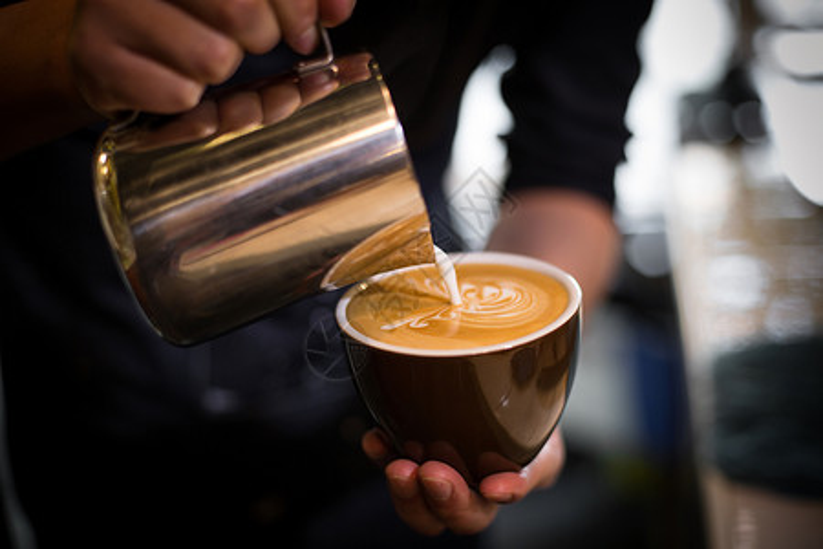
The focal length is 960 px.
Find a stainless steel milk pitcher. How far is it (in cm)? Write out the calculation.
Pixel: (260, 198)
Opposite edges: (114, 249), (406, 150)
Size in the image = √((406 - 114)² + (249 - 150)²) = 308 px
Actual size ≈ 11.0 cm
Depth = focal length · actual size / size in the image = 960 · 11.0 / 308 = 34.3 cm
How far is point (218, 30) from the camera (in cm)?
31.9
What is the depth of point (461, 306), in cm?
39.3
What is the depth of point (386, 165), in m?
0.339
